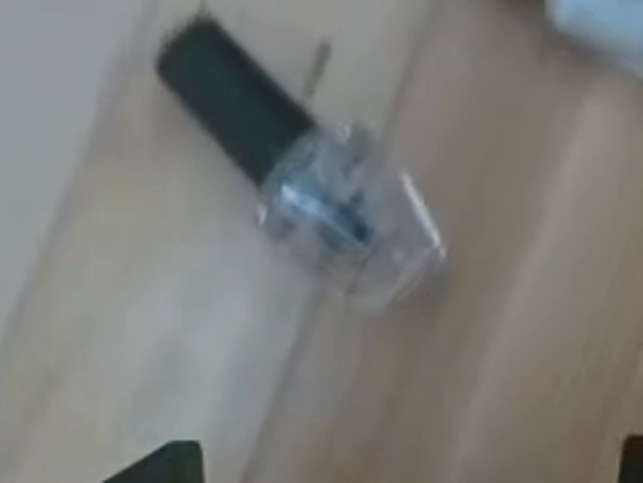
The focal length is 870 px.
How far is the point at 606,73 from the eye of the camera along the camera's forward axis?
165mm

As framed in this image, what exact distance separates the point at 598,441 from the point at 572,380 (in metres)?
0.012

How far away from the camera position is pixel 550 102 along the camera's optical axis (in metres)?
0.165

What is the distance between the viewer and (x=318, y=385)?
0.527ft

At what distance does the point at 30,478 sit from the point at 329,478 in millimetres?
58

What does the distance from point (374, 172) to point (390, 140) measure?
0.011 meters

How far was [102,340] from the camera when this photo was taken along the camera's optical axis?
0.550 ft

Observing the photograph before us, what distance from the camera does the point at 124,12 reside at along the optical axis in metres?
0.180

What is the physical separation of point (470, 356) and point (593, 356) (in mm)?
22

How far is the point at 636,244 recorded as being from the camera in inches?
6.23

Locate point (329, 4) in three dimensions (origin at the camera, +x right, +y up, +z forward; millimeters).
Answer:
(2, 47, 175)

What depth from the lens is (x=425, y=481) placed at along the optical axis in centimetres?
15.5

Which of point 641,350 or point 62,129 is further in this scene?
point 62,129

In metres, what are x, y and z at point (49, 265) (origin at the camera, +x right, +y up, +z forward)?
(-0.053, -0.005, 0.172)

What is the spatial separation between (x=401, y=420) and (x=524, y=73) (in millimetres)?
70

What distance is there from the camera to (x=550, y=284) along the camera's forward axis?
159mm

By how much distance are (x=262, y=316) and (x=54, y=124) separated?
0.191 feet

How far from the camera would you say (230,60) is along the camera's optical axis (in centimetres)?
16.2

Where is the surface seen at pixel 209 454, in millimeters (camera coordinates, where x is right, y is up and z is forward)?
(-21, -40, 161)
